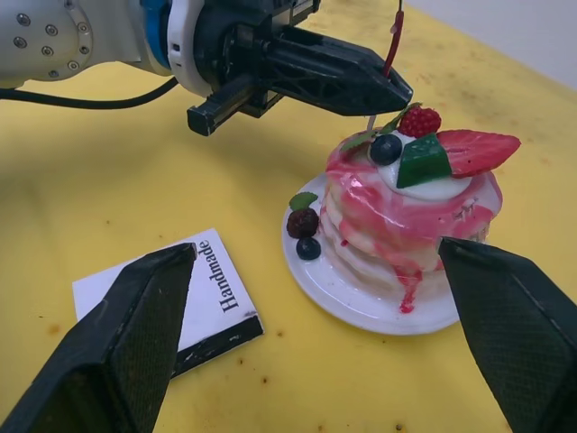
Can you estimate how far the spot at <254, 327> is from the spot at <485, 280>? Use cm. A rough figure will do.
12 cm
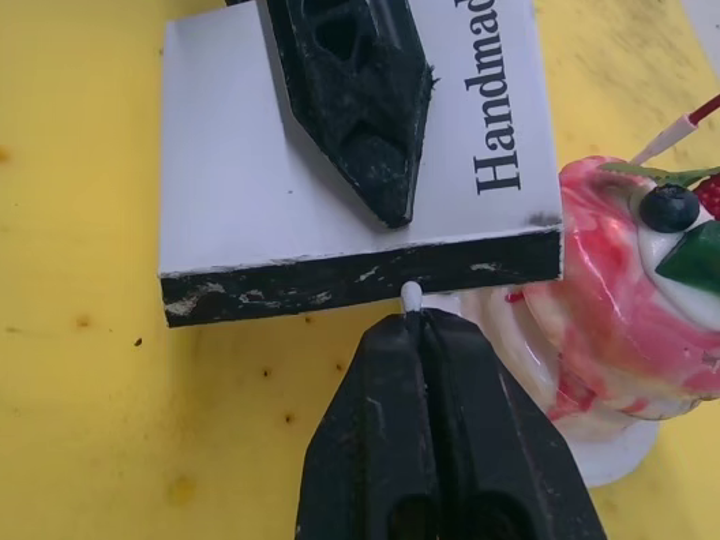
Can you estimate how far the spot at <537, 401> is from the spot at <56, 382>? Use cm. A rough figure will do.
14 cm
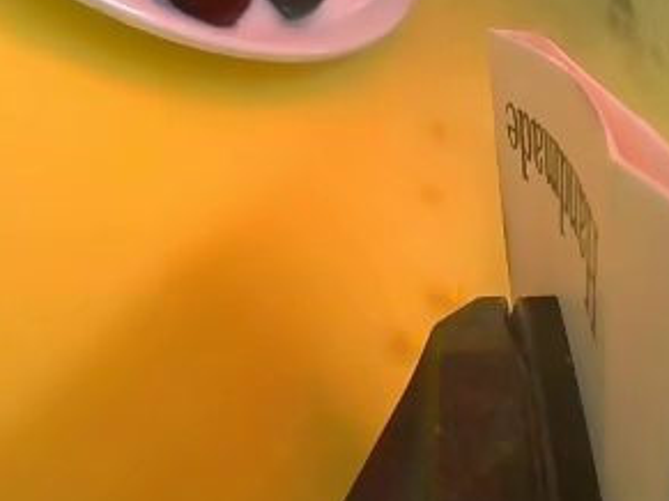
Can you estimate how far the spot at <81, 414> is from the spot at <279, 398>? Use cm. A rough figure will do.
3 cm
